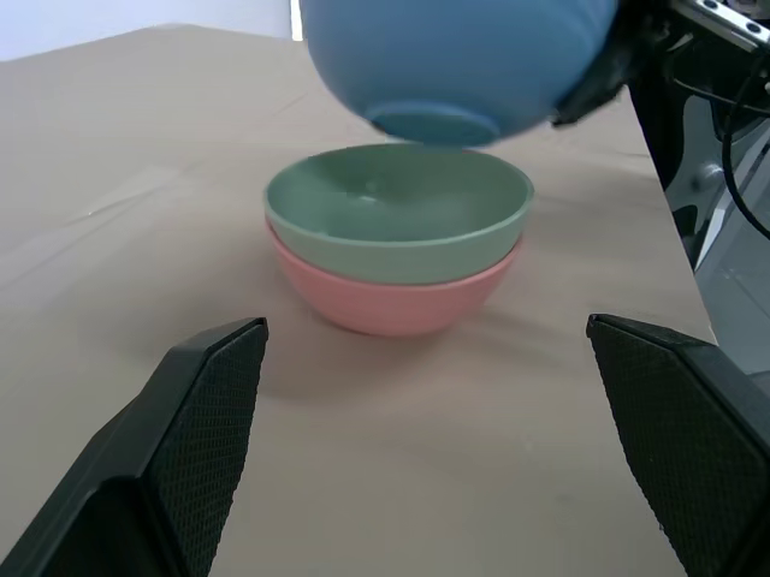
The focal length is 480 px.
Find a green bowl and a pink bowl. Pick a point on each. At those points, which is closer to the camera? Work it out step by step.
Green bowl: pixel (380, 213), depth ≈ 29.5 cm
Pink bowl: pixel (365, 307), depth ≈ 21.3 cm
Compare the depths: 21.3 < 29.5
Closer: pink bowl
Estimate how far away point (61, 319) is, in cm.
25.5
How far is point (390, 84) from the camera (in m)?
0.181
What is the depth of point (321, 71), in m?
0.199
